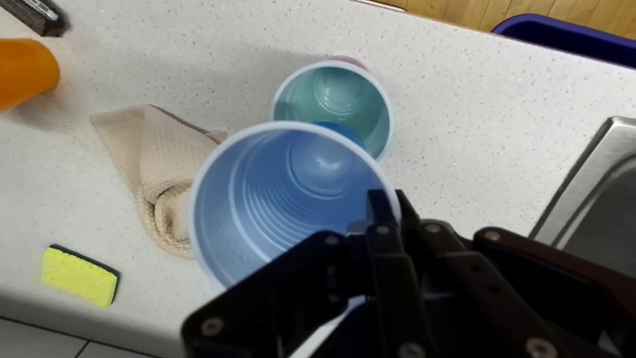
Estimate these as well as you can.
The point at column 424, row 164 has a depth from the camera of 40.8cm.
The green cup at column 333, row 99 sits 37.6cm from the camera.
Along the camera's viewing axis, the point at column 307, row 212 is 24.1cm out.
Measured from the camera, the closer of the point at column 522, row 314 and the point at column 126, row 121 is the point at column 522, row 314.
